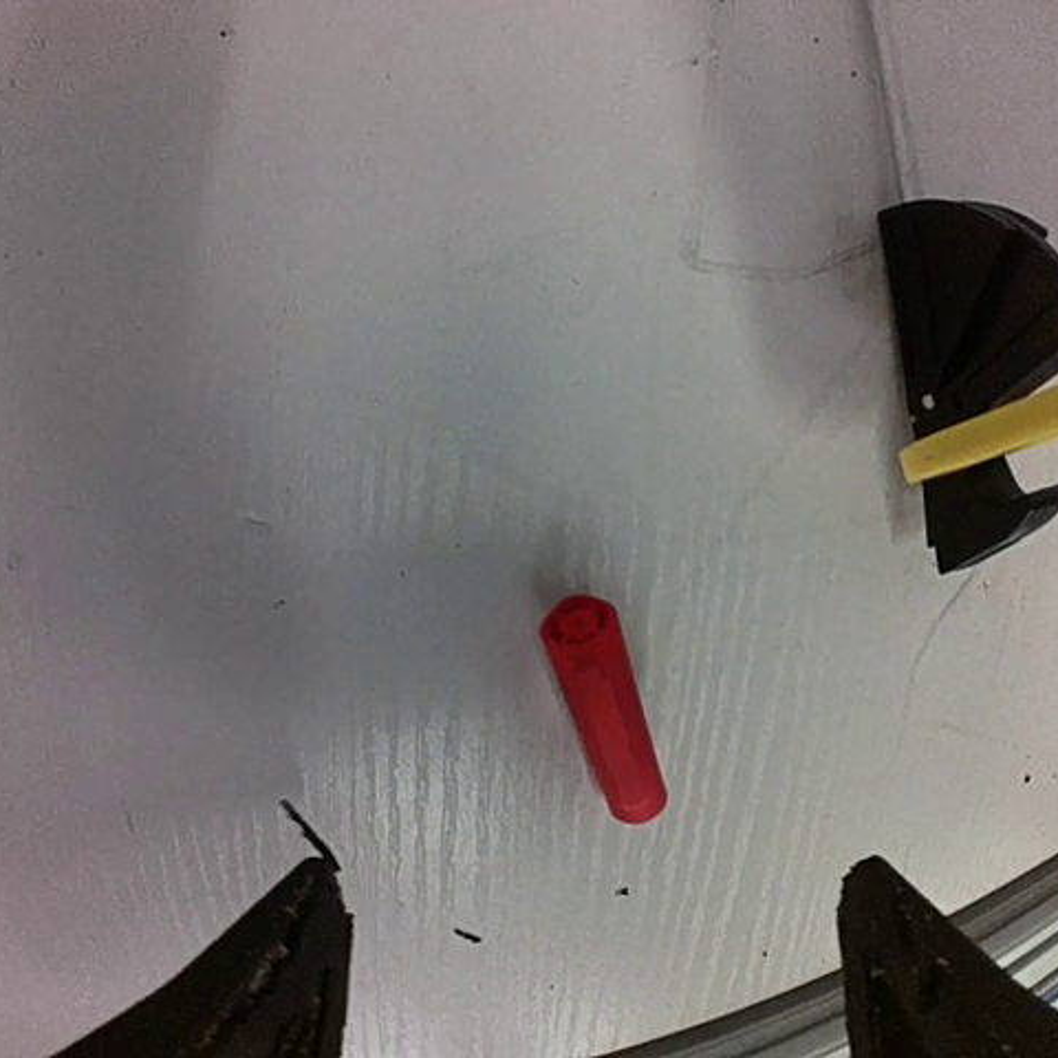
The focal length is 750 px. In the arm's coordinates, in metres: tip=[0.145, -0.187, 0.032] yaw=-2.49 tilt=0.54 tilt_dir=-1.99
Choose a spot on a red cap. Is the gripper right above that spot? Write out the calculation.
Red cap: pixel (585, 640)
Where the gripper would land: (508, 775)
Gap right in the picture ≈ 0.012 m
Gap up in the picture ≈ 0.026 m
Picture right, in the arm's axes = (cos(yaw), sin(yaw)) = (cos(-2.49), sin(-2.49)) = (-0.795, -0.606)
Picture up, in the arm's axes = (-sin(yaw), cos(yaw)) = (0.606, -0.795)
Move = gap right · picture right + gap up · picture up = 0.012 · (-0.795, -0.606) + 0.026 · (0.606, -0.795) = (0.006, -0.028) m
Goal = tip + move = (0.145, -0.187) + (0.006, -0.028) = (0.151, -0.215) m
Length of the move = √(0.006² + (-0.028)²) = 0.029 m
Lined up (within 0.02 m)? 0.029 ≥ 0.02, so no
